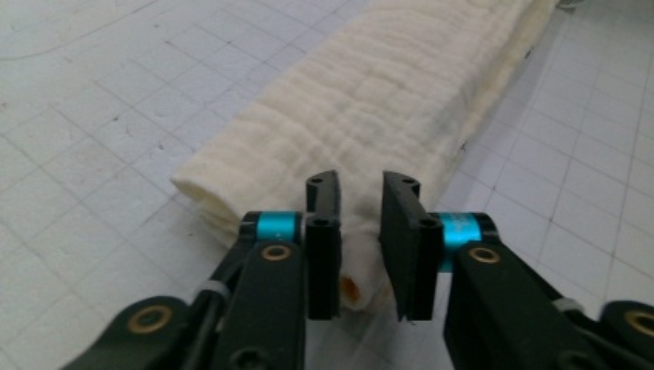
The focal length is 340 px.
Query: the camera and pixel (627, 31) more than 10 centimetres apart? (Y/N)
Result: Y
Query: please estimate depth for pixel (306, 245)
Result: 7.3 centimetres
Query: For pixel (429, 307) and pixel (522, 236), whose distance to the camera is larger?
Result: pixel (522, 236)
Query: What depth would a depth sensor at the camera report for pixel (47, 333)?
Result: 9.4 centimetres
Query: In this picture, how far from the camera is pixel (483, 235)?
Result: 7.8 centimetres
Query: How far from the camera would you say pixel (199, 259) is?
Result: 10.9 centimetres
